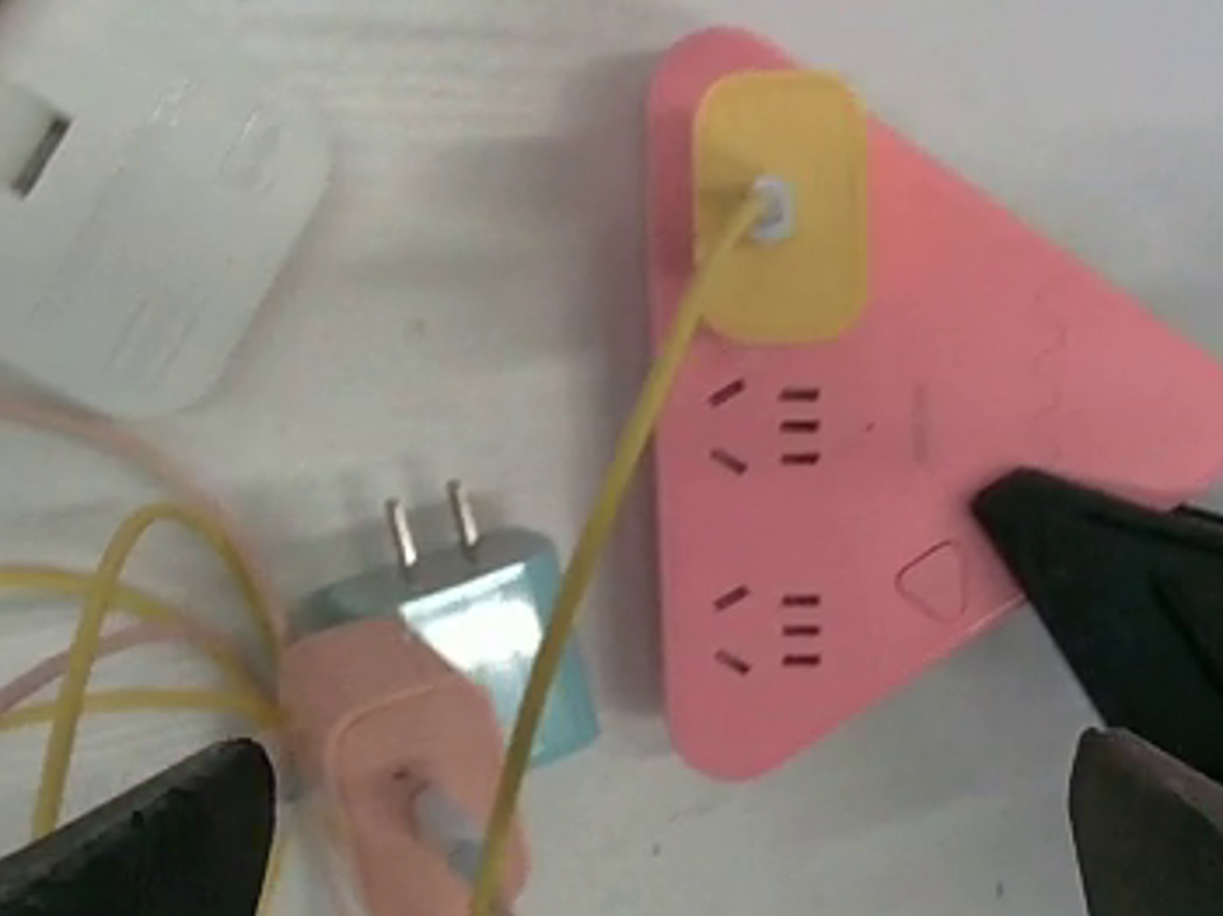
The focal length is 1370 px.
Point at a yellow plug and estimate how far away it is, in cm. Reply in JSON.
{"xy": [777, 134], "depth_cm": 21.3}
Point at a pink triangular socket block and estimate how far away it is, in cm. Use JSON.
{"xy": [822, 561], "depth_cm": 27.3}
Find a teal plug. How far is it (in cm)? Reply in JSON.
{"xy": [473, 603], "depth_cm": 25.7}
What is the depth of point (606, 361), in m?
0.288
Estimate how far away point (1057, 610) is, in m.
0.264
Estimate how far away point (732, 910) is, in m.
0.332
